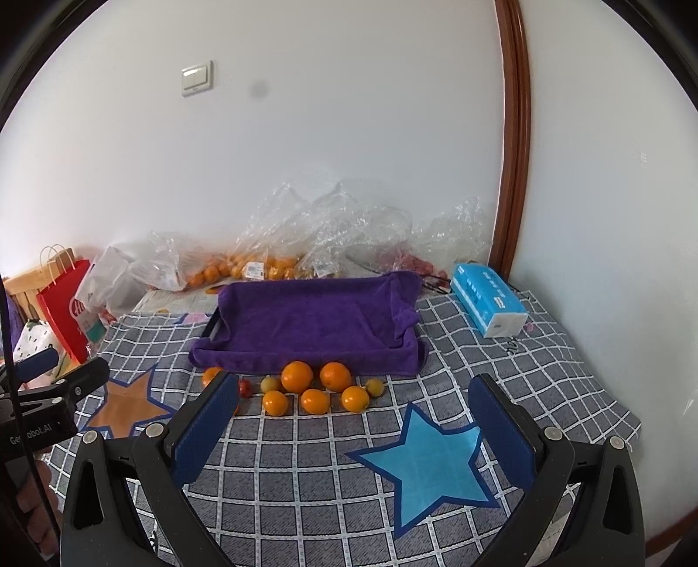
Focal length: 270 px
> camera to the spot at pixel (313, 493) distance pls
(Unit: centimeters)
Approx. 21.6 centimeters
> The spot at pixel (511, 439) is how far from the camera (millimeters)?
Approx. 68 millimeters
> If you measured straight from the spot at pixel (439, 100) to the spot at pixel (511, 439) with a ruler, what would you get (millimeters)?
Approx. 684 millimeters
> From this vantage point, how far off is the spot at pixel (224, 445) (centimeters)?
Approx. 25.2 centimeters
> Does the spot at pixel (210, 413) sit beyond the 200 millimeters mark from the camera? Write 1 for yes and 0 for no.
0
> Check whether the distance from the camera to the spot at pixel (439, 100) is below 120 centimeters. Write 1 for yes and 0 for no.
1
